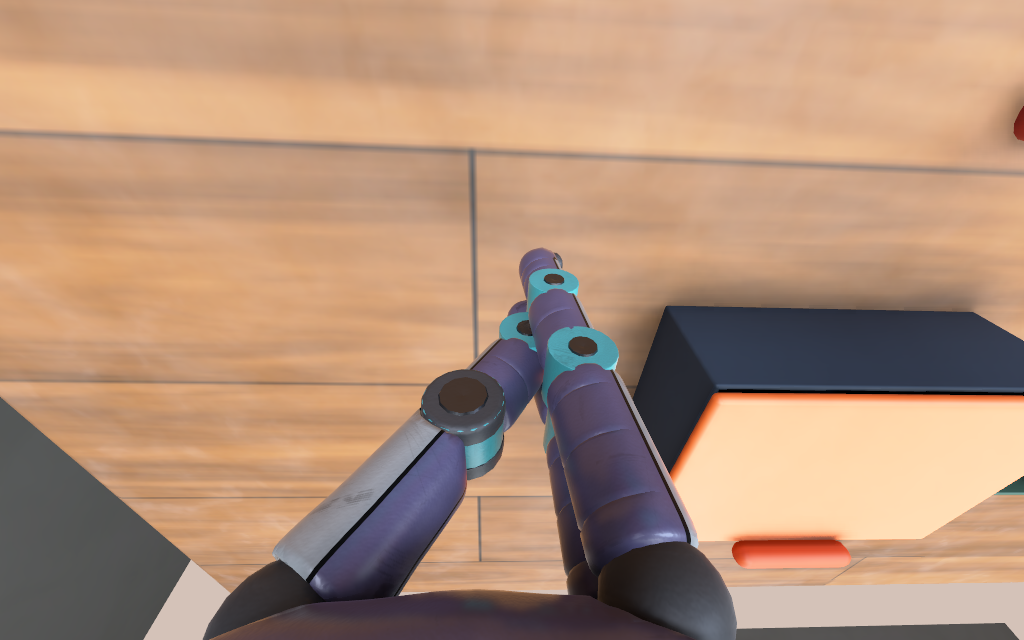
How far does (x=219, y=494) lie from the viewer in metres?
0.308

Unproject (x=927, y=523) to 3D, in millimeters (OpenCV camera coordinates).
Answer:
(249, 122, 221)

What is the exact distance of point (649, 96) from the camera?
0.468ft

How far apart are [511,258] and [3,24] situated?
194 millimetres

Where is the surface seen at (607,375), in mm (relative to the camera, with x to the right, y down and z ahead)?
(18, 11, 70)

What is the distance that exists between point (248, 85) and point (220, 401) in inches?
7.72

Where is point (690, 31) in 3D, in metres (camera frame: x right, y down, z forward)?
(0.063, -0.102, 0.131)

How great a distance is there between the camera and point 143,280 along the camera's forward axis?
0.607 ft

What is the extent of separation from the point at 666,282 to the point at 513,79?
0.121 m

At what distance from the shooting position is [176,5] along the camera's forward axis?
12.3 cm

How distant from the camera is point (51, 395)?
0.232 m

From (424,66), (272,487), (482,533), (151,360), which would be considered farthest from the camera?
(482,533)

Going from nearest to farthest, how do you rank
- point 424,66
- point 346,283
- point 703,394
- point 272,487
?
point 424,66, point 703,394, point 346,283, point 272,487

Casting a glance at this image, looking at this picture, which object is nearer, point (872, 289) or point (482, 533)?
point (872, 289)

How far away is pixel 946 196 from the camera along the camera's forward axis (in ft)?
0.557

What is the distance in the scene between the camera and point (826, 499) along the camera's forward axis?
0.200 metres

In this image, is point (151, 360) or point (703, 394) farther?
point (151, 360)

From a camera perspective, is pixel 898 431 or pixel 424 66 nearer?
pixel 424 66

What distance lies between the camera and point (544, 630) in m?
0.037

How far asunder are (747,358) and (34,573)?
2.227 metres

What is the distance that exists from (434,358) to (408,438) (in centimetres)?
15.8

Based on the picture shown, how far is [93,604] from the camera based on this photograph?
1.454 m

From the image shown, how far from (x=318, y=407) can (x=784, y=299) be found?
290mm
